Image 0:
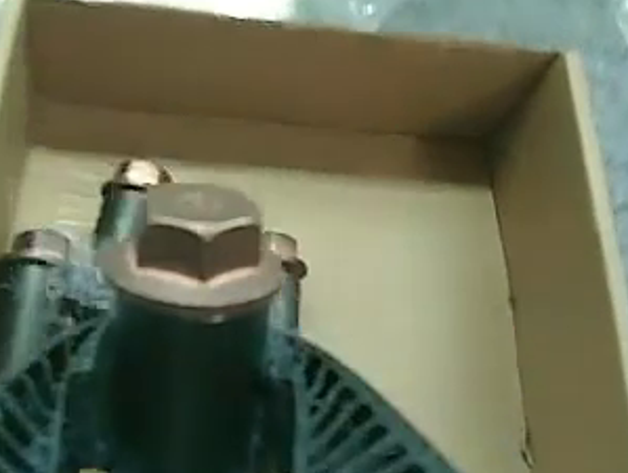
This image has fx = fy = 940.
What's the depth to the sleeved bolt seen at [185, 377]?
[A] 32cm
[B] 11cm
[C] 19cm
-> B
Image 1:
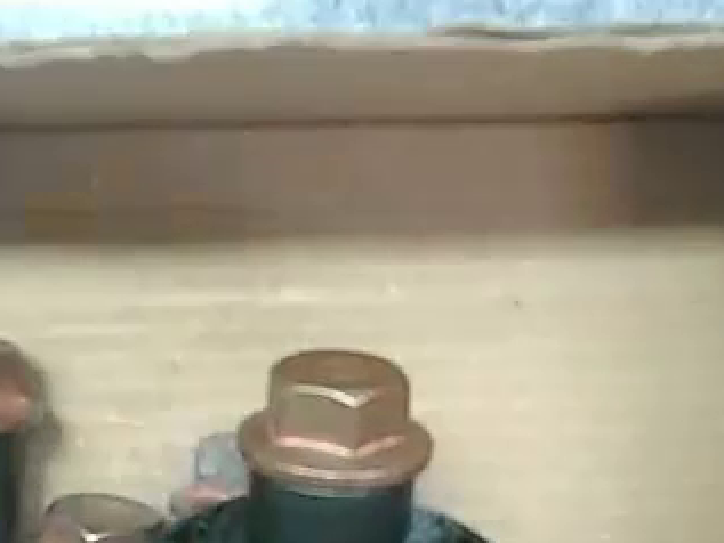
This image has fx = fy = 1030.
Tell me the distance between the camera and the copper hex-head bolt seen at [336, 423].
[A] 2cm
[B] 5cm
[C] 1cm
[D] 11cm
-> D
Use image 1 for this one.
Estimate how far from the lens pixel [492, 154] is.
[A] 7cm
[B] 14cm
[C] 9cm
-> B
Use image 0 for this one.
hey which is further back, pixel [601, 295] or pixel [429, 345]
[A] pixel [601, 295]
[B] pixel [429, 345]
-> B
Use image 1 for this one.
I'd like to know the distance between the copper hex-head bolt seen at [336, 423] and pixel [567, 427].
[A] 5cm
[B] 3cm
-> A
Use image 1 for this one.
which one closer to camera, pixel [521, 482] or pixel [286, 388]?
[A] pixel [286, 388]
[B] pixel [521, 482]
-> A
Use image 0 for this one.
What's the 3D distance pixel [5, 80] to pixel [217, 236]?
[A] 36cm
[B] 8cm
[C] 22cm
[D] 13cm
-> D
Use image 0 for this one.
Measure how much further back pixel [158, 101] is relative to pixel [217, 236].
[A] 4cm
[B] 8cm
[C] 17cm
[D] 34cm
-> C
